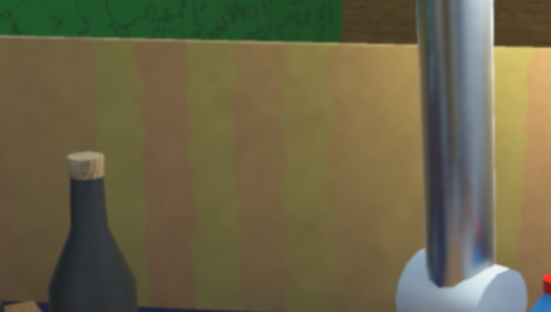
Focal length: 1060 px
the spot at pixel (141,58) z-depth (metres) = 1.31
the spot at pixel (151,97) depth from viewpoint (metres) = 1.32
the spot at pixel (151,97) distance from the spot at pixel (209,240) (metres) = 0.19
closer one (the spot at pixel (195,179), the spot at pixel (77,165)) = spot at pixel (77,165)
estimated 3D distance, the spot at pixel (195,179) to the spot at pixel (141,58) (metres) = 0.16
